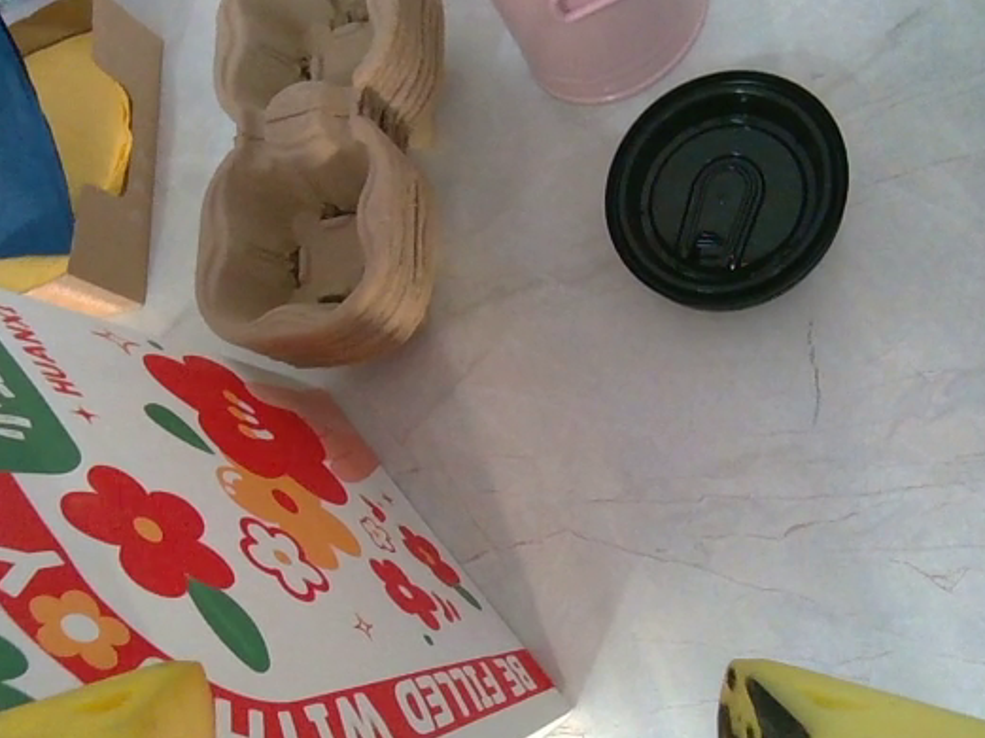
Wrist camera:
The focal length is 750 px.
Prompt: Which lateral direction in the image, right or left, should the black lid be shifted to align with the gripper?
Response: left

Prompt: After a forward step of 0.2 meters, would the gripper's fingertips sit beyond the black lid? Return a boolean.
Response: False

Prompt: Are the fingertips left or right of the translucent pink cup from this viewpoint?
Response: left

